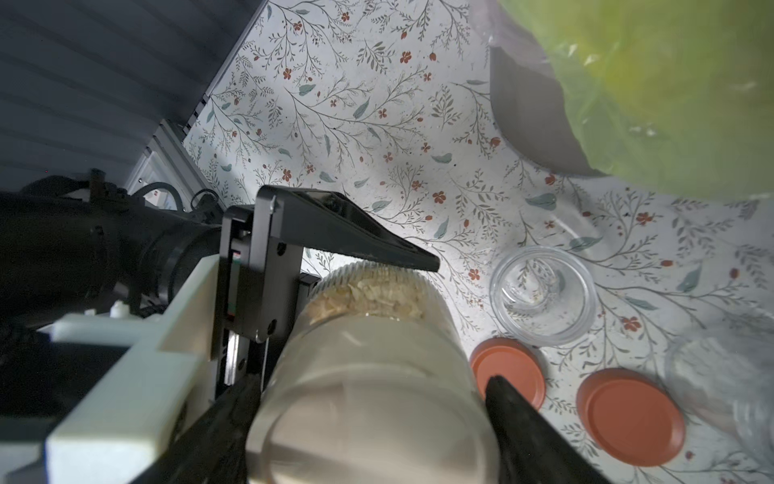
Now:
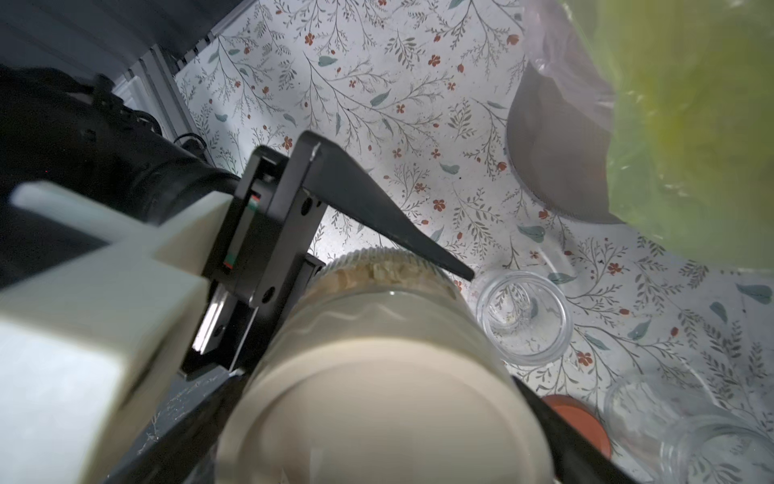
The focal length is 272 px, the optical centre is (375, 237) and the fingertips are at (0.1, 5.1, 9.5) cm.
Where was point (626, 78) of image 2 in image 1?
[551, 33]
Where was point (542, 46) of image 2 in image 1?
[488, 16]
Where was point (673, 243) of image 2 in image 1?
[666, 187]
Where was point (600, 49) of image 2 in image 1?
[519, 10]
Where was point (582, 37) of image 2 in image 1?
[502, 3]
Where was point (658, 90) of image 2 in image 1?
[586, 37]
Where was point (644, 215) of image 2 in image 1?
[626, 163]
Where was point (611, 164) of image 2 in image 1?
[572, 120]
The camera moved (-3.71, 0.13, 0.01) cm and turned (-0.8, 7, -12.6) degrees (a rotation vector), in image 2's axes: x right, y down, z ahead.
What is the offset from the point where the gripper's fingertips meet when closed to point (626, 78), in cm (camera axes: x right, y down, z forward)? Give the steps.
Same point in image 1: (551, 33)
Lens distortion: small
With the camera's turn undone = (551, 33) rotated by (0.8, -7, 12.6) degrees = (545, 80)
Parallax in x = 545 − 626 = -81 px
Pixels from centre = 545 − 375 = 170 px
Depth = (focal length × move right − pixels from centre × move ahead) / parallax = (272 × (-3.71) − 170 × 0.01) / (-81) = (-1009.12 − 1.7) / (-81) = -1010.82 / (-81) = 12.5 cm
Right of the camera ≈ 11.6 cm
Down from the camera ≈ -6.8 cm
Offset = (right, down, depth) − fingertips = (11.6, -6.8, 12.5) − (0.1, 5.1, 9.5) = (11.5, -11.9, 3.0) cm
Would closing now pinch that exact spot? no
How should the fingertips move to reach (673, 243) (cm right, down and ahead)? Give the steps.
Same point in image 1: (666, 187)
Lens distortion: small
With the camera's turn undone = (666, 187) rotated by (0.8, -7, 12.6) degrees = (607, 243)
Parallax in x = 607 − 673 = -66 px
Pixels from centre = 607 − 375 = 232 px
Depth = (focal length × move right − pixels from centre × move ahead) / parallax = (272 × (-3.71) − 232 × 0.01) / (-66) = (-1009.12 − 2.32) / (-66) = -1011.44 / (-66) = 15.3 cm
Right of the camera = (x − centre x) × depth / focal length = (673 − 375) × 15.3 / 272 = 16.8 cm
Down from the camera = (y − centre y) × depth / focal length = (243 − 237) × 15.3 / 272 = 0.3 cm
Offset = (right, down, depth) − fingertips = (16.8, 0.3, 15.3) − (0.1, 5.1, 9.5) = (16.7, -4.8, 5.8) cm
Would closing now pinch that exact spot? no
